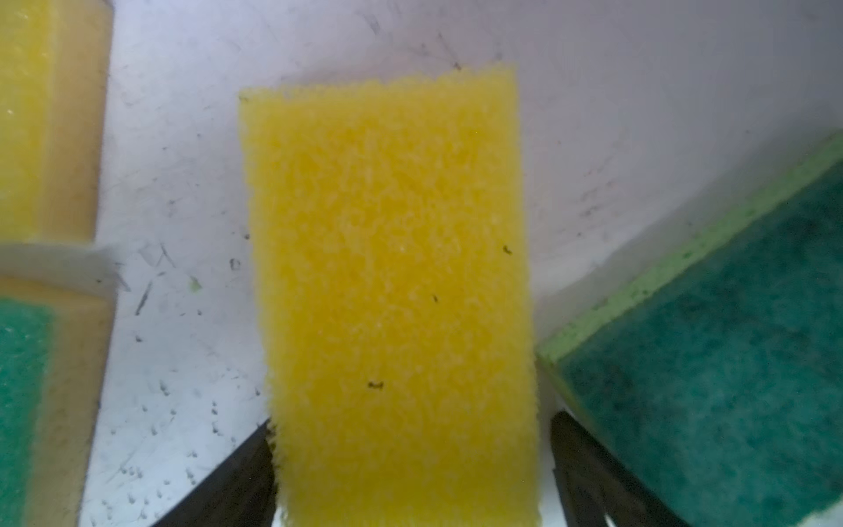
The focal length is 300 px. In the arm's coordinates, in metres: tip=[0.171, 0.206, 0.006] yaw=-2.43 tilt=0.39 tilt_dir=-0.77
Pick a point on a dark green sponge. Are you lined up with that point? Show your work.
Dark green sponge: pixel (707, 365)
Spot straight below the gripper: (417, 423)
Offset right in the image: about 0.074 m
Offset up in the image: about 0.026 m
Image right, in the arm's axes = (cos(yaw), sin(yaw)) = (cos(-2.43), sin(-2.43)) = (-0.757, -0.653)
Image up, in the arm's axes = (-sin(yaw), cos(yaw)) = (0.653, -0.757)
Move = offset right * image right + offset up * image up = 0.074 * (-0.757, -0.653) + 0.026 * (0.653, -0.757) = (-0.039, -0.068) m
Target = tip + move = (0.171, 0.206) + (-0.039, -0.068) = (0.132, 0.138) m
Length of the move = sqrt((-0.039)^2 + (-0.068)^2) = 0.078 m
Lined up (within 0.02 m)? 0.078 >= 0.02, so no
